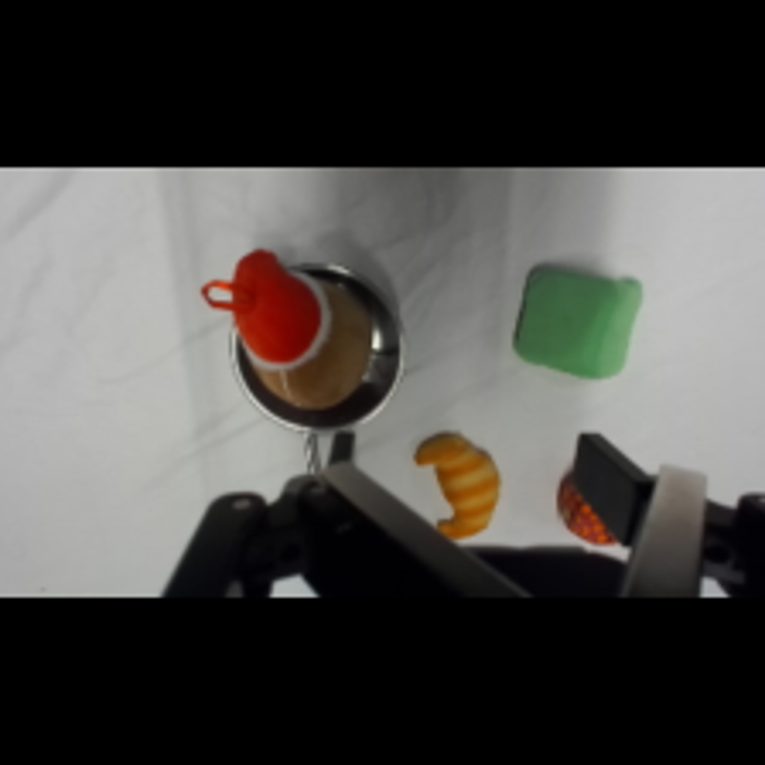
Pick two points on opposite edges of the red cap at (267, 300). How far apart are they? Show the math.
Actual size ≈ 6.7 cm
Endpoints: (239, 266), (312, 352)
Size in pixels = √((312 - 239)² + (352 - 266)²) = 113 px
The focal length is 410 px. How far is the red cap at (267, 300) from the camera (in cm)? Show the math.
Distance from the camera = focal length × actual size / size in pixels = 410 × 6.7 / 113 = 24.3 cm
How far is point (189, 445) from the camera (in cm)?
38.2
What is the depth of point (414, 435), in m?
0.387
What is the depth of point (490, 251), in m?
0.344
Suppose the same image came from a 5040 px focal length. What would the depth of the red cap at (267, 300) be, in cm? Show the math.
Distance from the camera = focal length × actual size / size in pixels = 5040 × 6.7 / 113 = 298.8 cm
